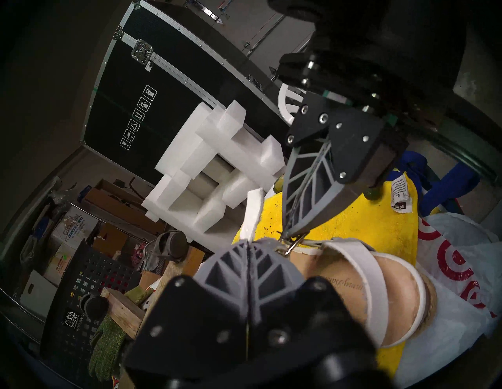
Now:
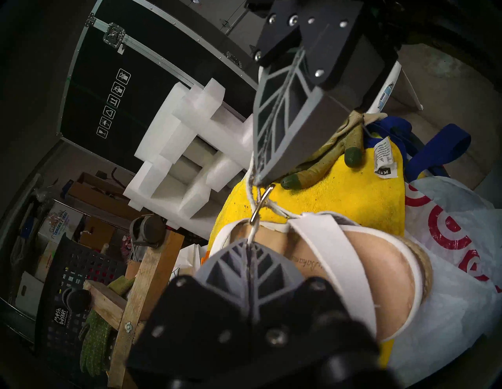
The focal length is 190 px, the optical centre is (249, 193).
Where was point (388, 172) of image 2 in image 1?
[404, 206]
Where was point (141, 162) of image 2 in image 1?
[161, 174]
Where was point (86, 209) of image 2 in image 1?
[101, 215]
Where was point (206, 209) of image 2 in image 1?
[220, 225]
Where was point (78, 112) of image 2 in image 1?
[103, 122]
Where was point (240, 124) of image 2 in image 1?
[259, 145]
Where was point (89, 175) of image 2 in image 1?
[107, 183]
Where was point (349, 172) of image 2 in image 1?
[367, 203]
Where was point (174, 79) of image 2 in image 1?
[198, 99]
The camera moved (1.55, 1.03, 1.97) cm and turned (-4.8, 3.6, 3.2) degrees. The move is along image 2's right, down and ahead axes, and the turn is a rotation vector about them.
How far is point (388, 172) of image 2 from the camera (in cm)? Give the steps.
Same point in image 1: (404, 206)
Lens distortion: too large to triangulate
Depth by eye ≈ 17.7 cm
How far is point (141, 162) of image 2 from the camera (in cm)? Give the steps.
Same point in image 1: (161, 174)
Lens distortion: small
Without the rotation = (161, 174) rotated by (4.8, -3.6, -3.2) degrees = (144, 162)
Shift in x = 144 - 141 = 3 px, too small to triangulate
Depth by eye ≈ 128.8 cm
